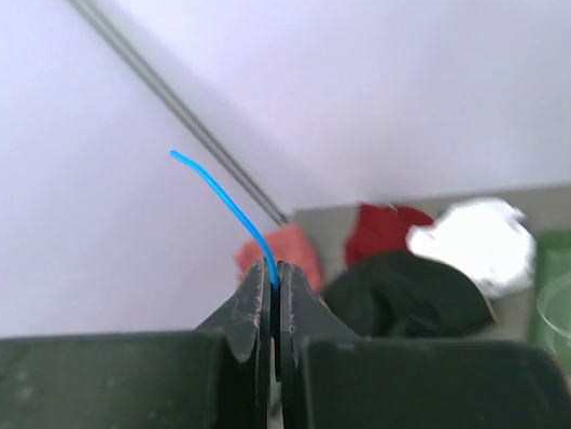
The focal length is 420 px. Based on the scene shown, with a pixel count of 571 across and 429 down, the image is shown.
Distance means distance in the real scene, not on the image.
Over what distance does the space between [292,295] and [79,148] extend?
2.722ft

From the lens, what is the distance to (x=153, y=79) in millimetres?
917

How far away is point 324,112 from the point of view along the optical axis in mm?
810

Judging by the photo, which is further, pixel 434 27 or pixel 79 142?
pixel 79 142

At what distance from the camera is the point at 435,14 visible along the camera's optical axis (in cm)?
57.7

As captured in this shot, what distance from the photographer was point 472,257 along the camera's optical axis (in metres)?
0.651

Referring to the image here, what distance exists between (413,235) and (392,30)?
354 millimetres

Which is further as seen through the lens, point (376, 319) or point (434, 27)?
point (376, 319)

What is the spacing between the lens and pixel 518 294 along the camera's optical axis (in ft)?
2.074

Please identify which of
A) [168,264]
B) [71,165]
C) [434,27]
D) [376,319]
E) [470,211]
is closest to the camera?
[434,27]

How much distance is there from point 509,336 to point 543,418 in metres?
0.667

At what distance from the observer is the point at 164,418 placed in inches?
1.18

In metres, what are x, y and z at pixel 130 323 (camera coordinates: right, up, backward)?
(-0.321, -0.227, -0.871)

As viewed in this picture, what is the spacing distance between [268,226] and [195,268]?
0.256 metres

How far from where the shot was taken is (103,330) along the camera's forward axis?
0.831 meters

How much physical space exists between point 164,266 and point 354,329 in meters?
0.465

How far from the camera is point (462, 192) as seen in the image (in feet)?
2.713

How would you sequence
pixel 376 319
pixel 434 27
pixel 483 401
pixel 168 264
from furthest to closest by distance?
pixel 168 264, pixel 376 319, pixel 434 27, pixel 483 401

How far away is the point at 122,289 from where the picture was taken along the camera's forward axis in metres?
0.862

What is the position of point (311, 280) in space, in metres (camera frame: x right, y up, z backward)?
(0.055, -0.138, -0.876)

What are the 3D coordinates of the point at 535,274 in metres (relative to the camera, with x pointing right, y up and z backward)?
(0.361, -0.086, -0.600)

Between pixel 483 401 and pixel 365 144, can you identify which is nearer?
pixel 483 401

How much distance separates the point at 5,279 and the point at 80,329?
161 mm
